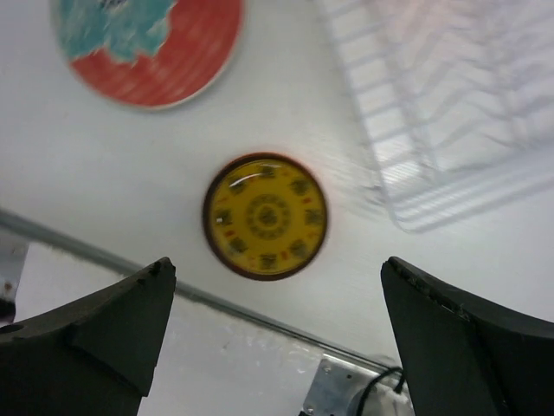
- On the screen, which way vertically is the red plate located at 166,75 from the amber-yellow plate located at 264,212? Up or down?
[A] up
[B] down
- [A] up
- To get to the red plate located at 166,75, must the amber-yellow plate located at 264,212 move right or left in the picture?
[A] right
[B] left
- [B] left
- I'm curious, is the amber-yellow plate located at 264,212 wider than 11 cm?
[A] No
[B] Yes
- [B] Yes
